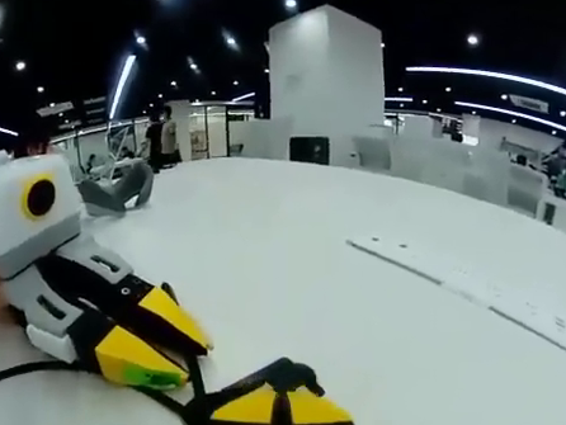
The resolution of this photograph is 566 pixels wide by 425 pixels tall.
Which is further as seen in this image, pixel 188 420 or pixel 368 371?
pixel 368 371

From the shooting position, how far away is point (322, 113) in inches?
103.64

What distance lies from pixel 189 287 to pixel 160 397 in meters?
0.119

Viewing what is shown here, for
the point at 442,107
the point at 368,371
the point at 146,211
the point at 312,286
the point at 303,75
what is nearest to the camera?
the point at 368,371

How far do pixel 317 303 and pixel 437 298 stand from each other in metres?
0.106

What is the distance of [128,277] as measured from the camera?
145mm

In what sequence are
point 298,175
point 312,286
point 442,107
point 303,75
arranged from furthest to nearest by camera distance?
point 442,107, point 303,75, point 298,175, point 312,286

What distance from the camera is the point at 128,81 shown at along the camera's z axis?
13.579 ft

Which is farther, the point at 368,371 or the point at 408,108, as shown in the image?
the point at 408,108

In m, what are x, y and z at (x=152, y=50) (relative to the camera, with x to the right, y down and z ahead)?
(-2.023, -2.756, 3.384)

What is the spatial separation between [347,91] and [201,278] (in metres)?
2.877

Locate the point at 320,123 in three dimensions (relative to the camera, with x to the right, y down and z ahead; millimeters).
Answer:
(386, -942, 2682)

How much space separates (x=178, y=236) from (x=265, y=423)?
304 mm

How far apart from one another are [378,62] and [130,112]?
5110 millimetres

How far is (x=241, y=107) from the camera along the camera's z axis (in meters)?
5.590

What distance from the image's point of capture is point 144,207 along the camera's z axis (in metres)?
0.528

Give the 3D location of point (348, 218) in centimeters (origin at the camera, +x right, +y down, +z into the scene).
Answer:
(10.0, 0.8, 40.4)

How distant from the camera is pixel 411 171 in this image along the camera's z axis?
3.001 feet

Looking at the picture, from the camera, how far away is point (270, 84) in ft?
10.198

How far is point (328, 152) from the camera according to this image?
2.680 m

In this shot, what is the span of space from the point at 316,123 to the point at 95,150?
200.16 inches

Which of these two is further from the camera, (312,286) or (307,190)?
(307,190)

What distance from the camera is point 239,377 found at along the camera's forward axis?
0.124 metres
